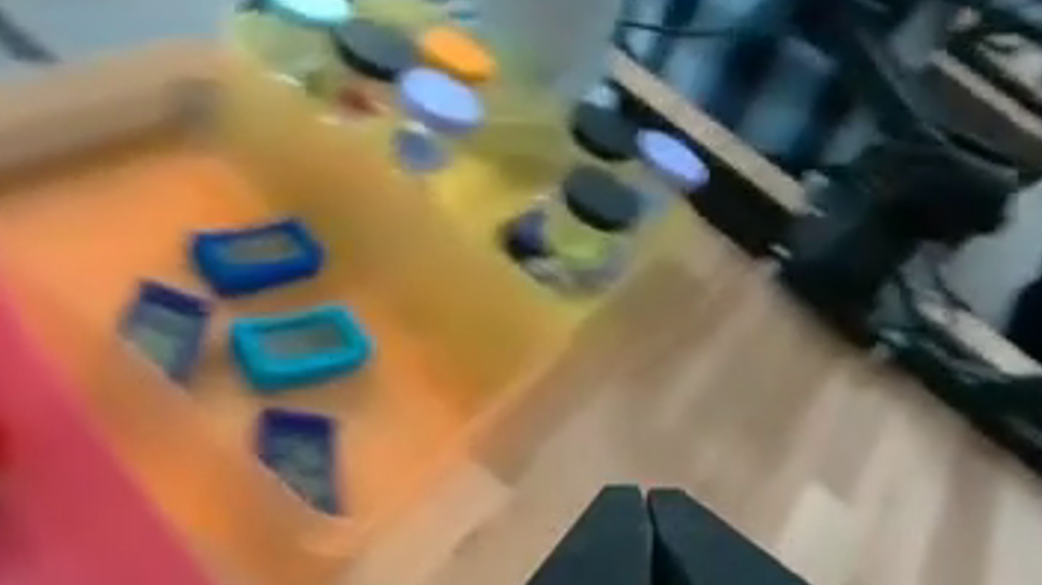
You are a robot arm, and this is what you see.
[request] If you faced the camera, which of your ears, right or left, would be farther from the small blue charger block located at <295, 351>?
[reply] left
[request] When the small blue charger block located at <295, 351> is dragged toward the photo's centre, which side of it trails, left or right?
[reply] left
